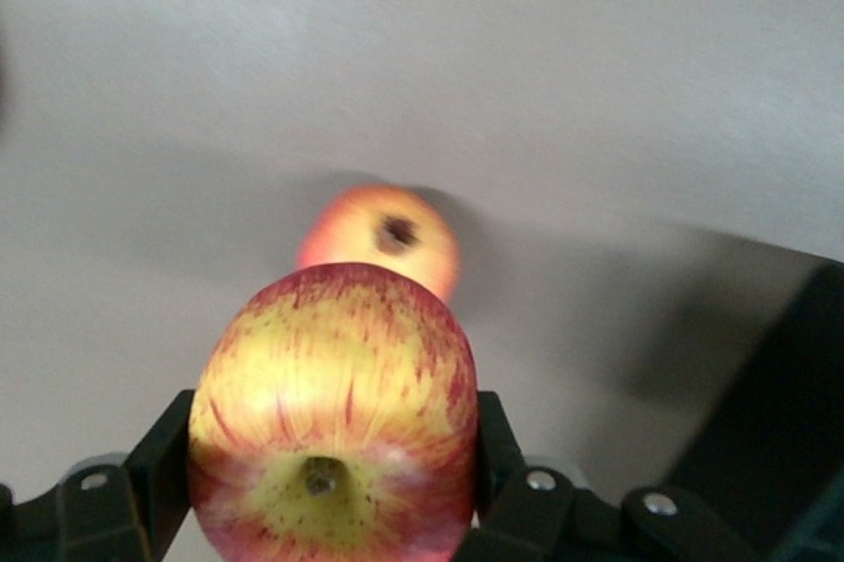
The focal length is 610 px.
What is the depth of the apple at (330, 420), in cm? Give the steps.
Real span: about 6.1 cm
Endpoints: (190, 420), (476, 420)
Span in the image = 476 - 190 = 286 px
Depth = focal length * real span / span in the image = 610 * 6.1 / 286 = 13.0 cm
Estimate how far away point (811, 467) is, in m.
0.24
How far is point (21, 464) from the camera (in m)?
0.41
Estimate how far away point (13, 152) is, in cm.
36.7
